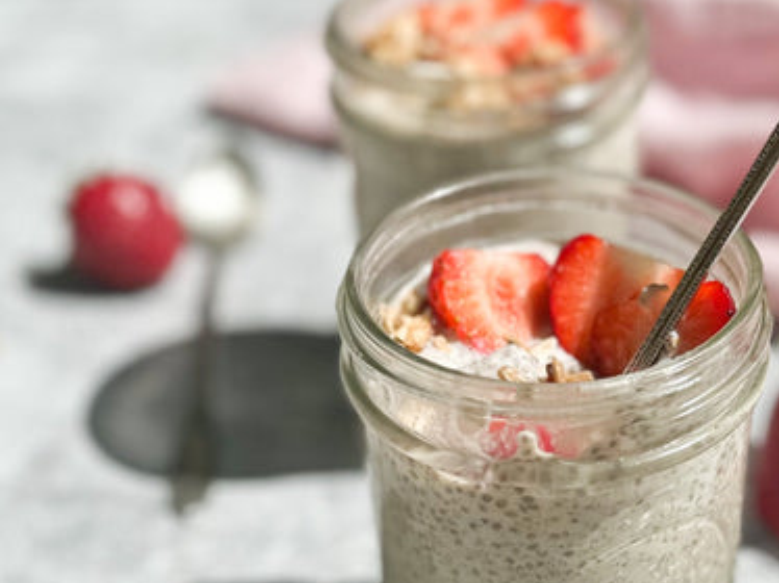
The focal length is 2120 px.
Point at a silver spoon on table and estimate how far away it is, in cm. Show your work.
Pixel: (217, 234)
Opposite edges: (188, 509), (225, 150)
Apparent size = √((225 − 188)² + (509 − 150)²) = 361 px
True size ≈ 9.2 cm
Depth = focal length × true size / apparent size = 2120 × 9.2 / 361 = 54.0 cm
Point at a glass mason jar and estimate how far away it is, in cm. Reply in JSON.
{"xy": [557, 513], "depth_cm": 34.2}
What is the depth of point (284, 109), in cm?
58.1
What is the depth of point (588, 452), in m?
0.337
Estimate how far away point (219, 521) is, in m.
0.451
